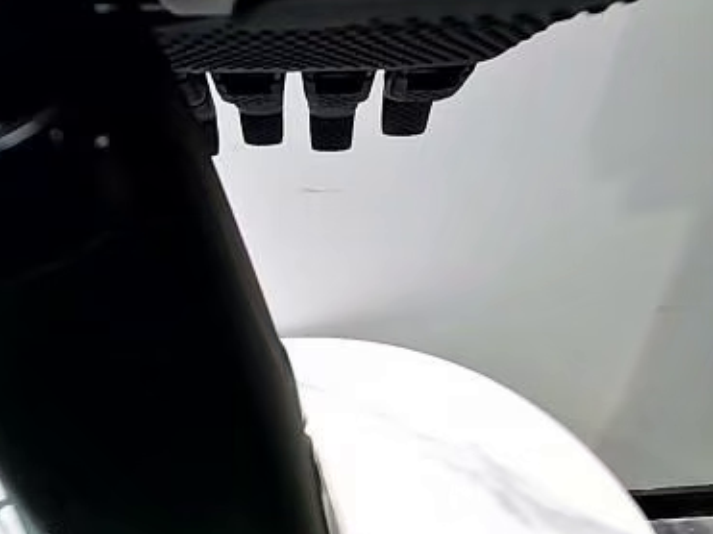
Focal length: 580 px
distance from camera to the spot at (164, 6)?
Approximately 60 millimetres.

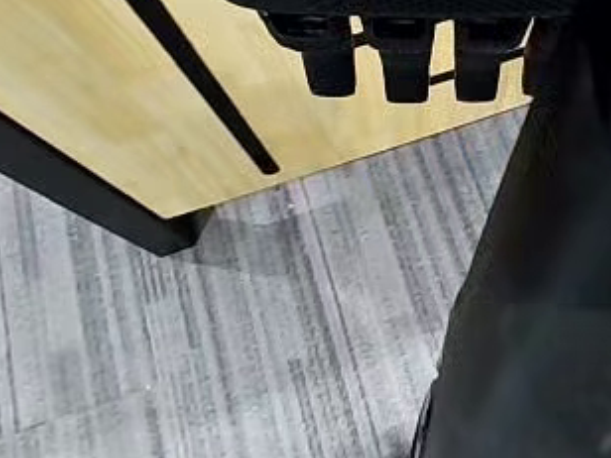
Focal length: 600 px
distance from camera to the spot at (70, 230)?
Approximately 755 millimetres.

